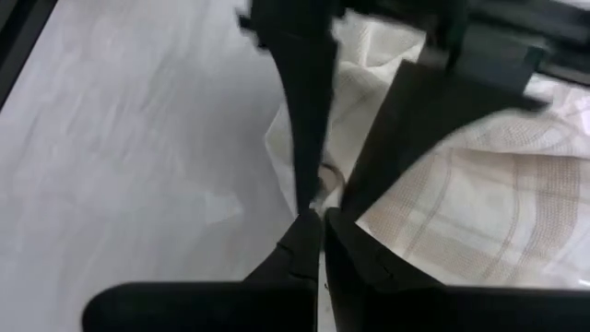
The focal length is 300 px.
the depth at pixel 519,195? Measure in inches.

7.7 inches.

Quick one: depth of pixel 523,48? Measure in inches.

3.5 inches.

Am I right that pixel 445,64 is closer to the camera than pixel 171,37, or not? Reply YES or NO.

YES.

